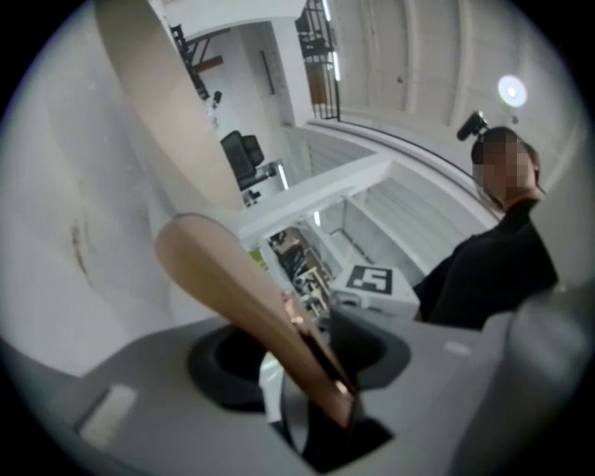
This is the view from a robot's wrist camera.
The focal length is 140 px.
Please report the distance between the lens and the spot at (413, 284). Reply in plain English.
0.85 m from the camera.
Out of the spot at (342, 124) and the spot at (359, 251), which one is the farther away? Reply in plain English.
The spot at (342, 124), I'd say.
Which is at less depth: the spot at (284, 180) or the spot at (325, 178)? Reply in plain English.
The spot at (325, 178) is the nearer one.
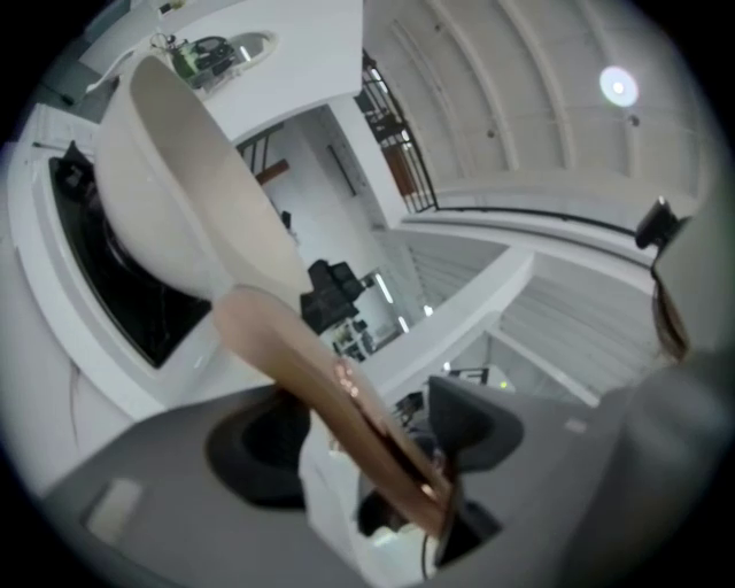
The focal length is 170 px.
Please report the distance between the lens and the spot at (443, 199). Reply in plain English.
4.61 m from the camera.
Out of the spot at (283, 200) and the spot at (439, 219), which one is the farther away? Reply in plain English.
The spot at (283, 200), I'd say.
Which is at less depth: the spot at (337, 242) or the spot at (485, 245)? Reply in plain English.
The spot at (485, 245) is the nearer one.
